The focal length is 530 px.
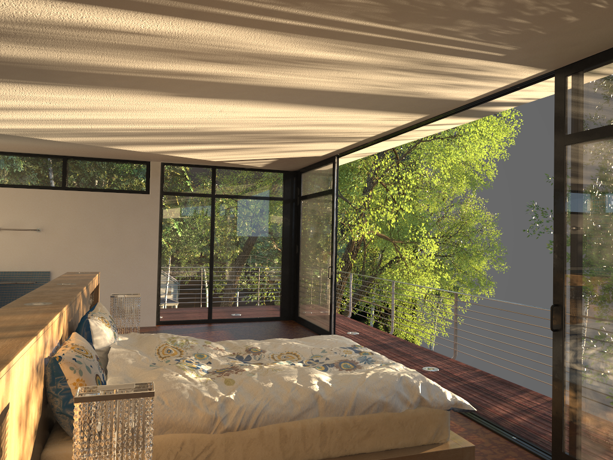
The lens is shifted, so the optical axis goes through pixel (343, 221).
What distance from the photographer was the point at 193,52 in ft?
7.07

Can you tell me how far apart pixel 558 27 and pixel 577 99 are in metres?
0.88

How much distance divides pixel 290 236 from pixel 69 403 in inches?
257

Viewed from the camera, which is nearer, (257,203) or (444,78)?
(444,78)

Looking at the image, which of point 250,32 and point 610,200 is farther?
point 610,200

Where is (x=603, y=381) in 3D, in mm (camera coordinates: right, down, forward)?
(1454, 889, 2958)

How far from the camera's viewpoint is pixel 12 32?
5.66ft

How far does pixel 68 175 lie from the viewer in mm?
7637

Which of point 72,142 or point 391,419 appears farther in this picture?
point 72,142

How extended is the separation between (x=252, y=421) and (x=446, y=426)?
1.08m

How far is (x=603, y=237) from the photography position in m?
2.99

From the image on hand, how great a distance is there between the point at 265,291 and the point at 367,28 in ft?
22.8

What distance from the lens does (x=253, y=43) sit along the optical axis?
2.13 meters

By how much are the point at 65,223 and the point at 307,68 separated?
6.25m

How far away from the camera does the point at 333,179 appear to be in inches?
282

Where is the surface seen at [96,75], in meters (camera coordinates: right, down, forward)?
(-1.07, -0.64, 2.29)

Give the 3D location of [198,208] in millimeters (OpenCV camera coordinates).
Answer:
(-2278, -209, 8308)

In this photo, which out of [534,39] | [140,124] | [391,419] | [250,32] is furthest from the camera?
[140,124]

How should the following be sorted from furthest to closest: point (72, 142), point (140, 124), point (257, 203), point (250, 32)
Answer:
1. point (257, 203)
2. point (72, 142)
3. point (140, 124)
4. point (250, 32)

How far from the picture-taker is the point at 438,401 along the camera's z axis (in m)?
2.92

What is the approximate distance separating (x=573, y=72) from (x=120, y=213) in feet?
21.6

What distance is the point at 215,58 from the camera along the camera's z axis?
227 cm

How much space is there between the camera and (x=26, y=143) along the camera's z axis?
4.35m
